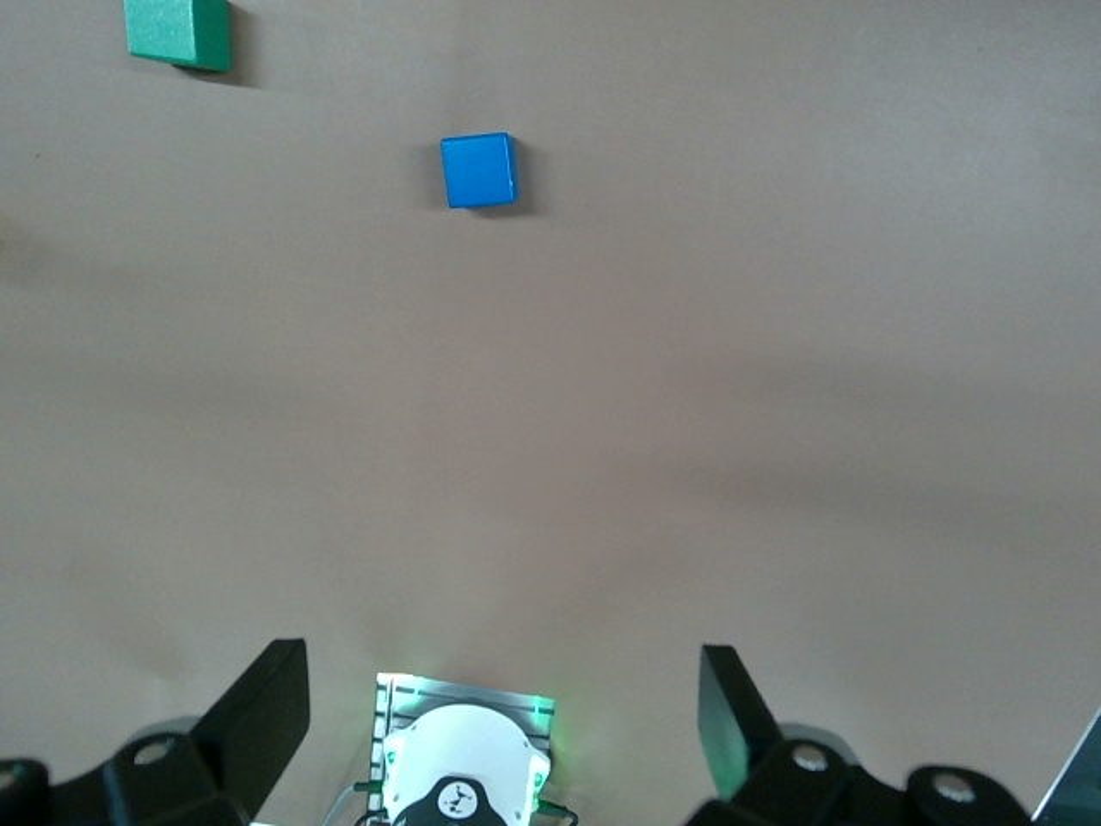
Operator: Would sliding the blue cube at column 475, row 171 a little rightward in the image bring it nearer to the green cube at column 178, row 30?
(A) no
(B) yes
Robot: (A)
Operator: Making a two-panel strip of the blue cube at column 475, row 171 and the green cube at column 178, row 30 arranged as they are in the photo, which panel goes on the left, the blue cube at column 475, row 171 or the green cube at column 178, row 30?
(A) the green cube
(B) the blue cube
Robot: (A)
